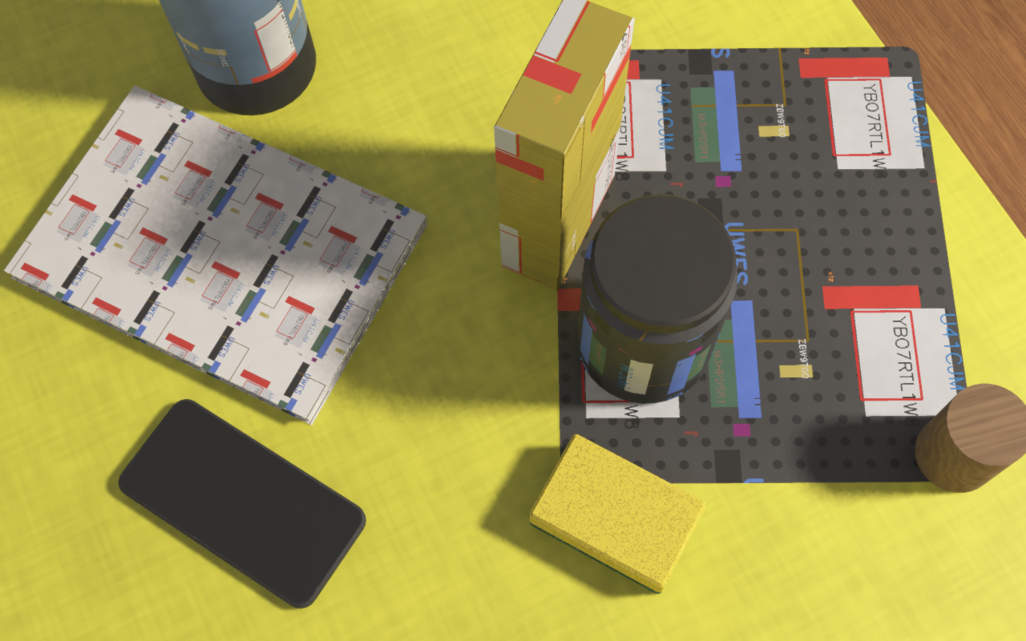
From the camera, how far is the book @ (220,251)? I need it in inches. Reply in plain English.
From where the picture was taken, the book @ (220,251) is about 32.4 inches away.

Distance of the phone @ (243,502) from the lens? I need it in inches. Reply in plain English.
The depth of the phone @ (243,502) is 30.1 inches.

Which has the larger depth value, point (852,398) or the box @ (561,139)? Reply in plain English.
Out of point (852,398) and the box @ (561,139), the one further from the camera is point (852,398).

